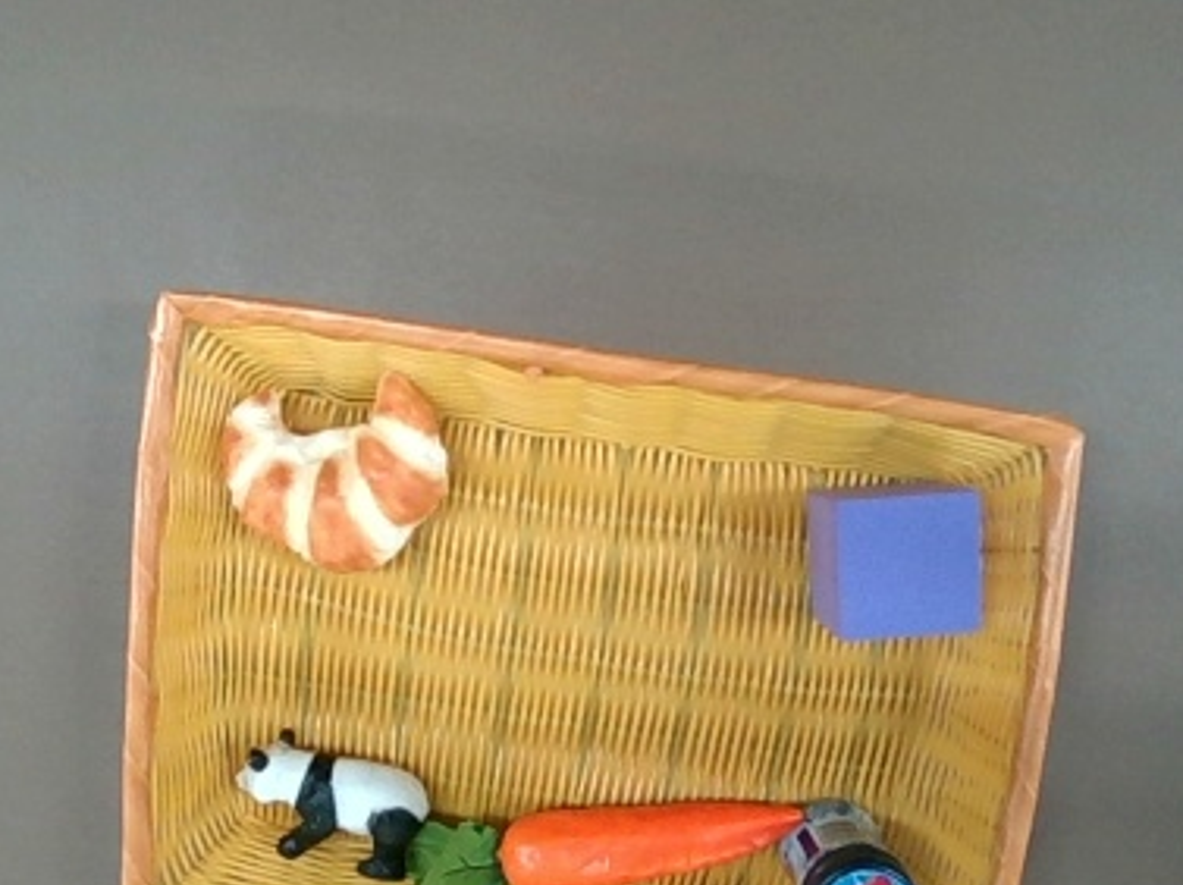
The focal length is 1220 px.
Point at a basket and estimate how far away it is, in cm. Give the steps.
Location: (594, 635)
Endpoints: (134, 604), (1043, 738)
Size in pixels = √((1043 − 134)² + (738 − 604)²) = 919 px
True size ≈ 39.6 cm
Distance = focal length × true size ÷ size in pixels = 1220 × 39.6 ÷ 919 = 52.6 cm
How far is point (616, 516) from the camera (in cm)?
57.6
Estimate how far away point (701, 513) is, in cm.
57.4
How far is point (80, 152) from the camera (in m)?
0.56
